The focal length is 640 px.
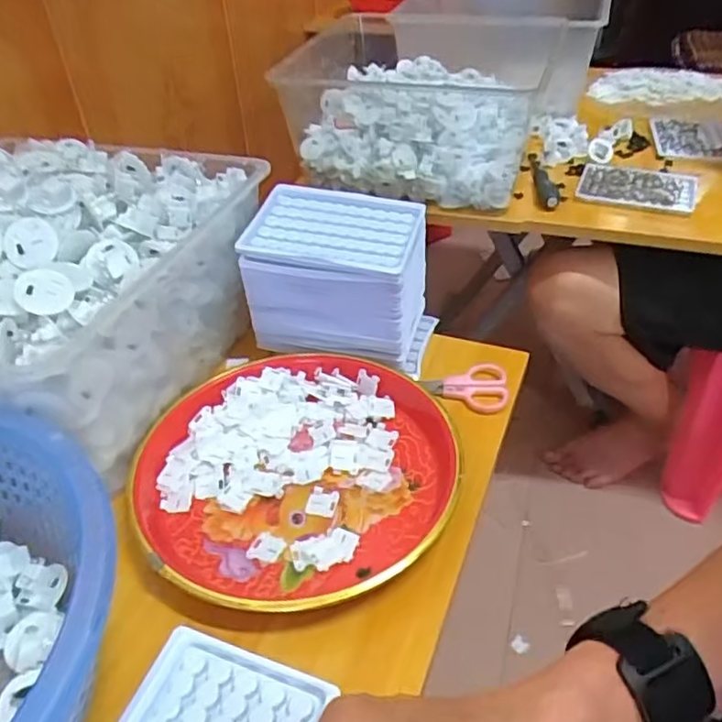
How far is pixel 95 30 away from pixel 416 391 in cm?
78.7

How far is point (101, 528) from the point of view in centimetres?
31.3

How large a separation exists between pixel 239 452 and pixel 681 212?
579mm

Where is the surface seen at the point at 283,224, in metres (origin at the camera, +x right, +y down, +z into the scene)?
(-0.063, -0.111, 0.519)

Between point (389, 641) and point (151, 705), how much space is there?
0.132 meters

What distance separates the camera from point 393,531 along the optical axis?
0.419 metres

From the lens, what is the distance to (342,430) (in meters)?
0.487

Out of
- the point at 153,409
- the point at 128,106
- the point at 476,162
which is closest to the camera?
the point at 153,409

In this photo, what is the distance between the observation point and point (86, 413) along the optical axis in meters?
0.395

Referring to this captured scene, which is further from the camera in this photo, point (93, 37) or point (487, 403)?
point (93, 37)

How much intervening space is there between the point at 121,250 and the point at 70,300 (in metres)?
0.053

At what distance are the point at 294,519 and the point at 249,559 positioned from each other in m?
0.041

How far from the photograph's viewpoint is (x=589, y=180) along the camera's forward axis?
79.5 cm

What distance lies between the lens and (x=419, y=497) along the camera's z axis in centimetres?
43.9

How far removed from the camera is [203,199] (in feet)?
1.660

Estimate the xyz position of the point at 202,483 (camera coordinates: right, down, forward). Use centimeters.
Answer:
(-11.2, 8.6, 45.3)

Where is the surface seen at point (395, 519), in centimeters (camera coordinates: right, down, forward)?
(2.3, 10.6, 42.6)

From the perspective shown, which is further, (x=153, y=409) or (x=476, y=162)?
(x=476, y=162)

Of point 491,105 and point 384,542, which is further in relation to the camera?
point 491,105

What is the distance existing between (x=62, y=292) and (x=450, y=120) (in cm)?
53.2

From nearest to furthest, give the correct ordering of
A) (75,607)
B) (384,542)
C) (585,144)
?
(75,607)
(384,542)
(585,144)

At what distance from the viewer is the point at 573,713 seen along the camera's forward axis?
24.4cm

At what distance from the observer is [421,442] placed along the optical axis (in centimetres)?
48.0
